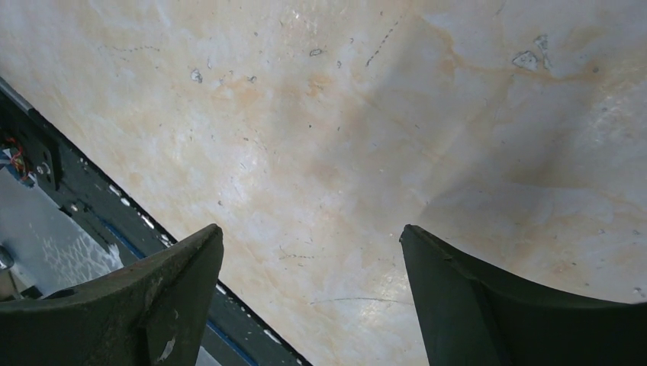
1. How far does the spot at pixel (278, 313) sit from the spot at pixel (609, 27)?
A) 11.9 centimeters
B) 5.4 centimeters
C) 26.0 centimeters
D) 57.0 centimeters
C)
2. When you look at this picture and think about how far things are from the camera, which would you say is nearer, the spot at pixel (206, 50) or the spot at pixel (249, 215)?
A) the spot at pixel (249, 215)
B) the spot at pixel (206, 50)
B)
3. Quick one: the spot at pixel (278, 313) or the spot at pixel (609, 27), which is farther out from the camera?
A) the spot at pixel (609, 27)
B) the spot at pixel (278, 313)
B)
4. Give the depth of the spot at pixel (236, 92) relative to the camera.
A) 10.3 centimeters
B) 18.8 centimeters
B)
5. What depth would a depth sensor at the camera report for the spot at pixel (20, 90)?
A) 32.7 centimeters
B) 16.9 centimeters
A)
